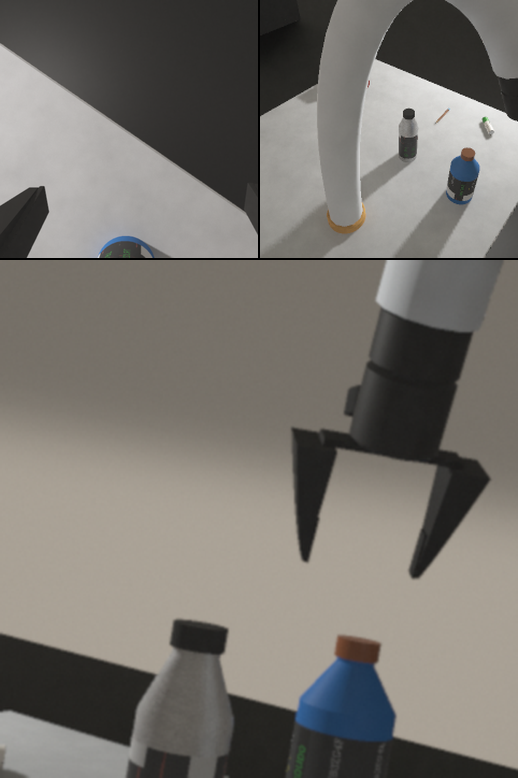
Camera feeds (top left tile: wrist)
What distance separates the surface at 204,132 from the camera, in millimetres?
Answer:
I'd estimate 1046 mm.
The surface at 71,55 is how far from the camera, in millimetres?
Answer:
Roughly 1077 mm.
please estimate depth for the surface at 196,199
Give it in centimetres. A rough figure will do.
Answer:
30 cm from the camera.
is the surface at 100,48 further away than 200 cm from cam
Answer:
no
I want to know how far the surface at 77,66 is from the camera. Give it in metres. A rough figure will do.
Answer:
Roughly 1.07 m from the viewpoint.
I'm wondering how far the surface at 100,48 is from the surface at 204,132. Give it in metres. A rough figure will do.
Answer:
Close to 0.52 m.
